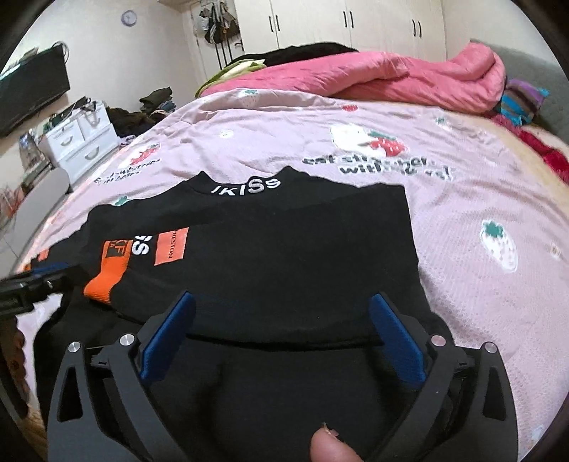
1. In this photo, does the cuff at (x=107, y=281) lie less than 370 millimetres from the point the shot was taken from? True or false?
True
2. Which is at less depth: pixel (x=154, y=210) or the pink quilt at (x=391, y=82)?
The nearer one is pixel (x=154, y=210).
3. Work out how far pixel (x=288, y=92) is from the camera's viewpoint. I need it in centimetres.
Around 55.5 centimetres.
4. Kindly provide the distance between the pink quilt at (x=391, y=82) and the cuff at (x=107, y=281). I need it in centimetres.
They're about 101.8 centimetres apart.
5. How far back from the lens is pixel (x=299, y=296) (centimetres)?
15.9 centimetres or so.
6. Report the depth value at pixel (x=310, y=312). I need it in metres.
I'd estimate 0.149 metres.
